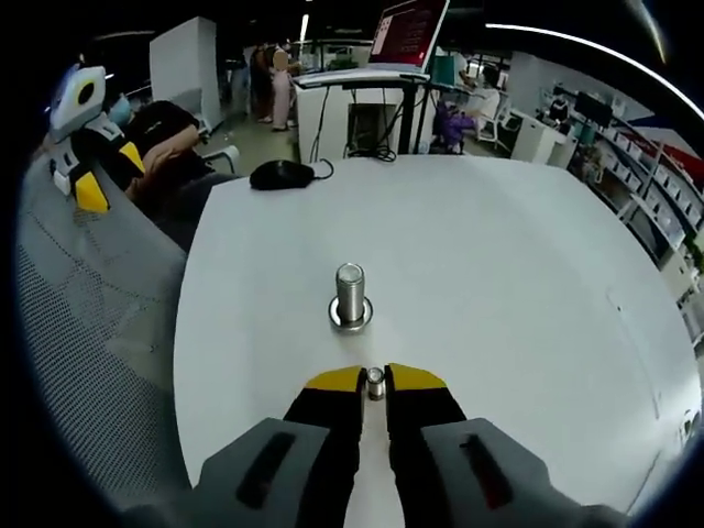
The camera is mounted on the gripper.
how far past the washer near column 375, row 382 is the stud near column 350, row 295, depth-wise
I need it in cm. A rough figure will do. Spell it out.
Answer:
Three centimetres
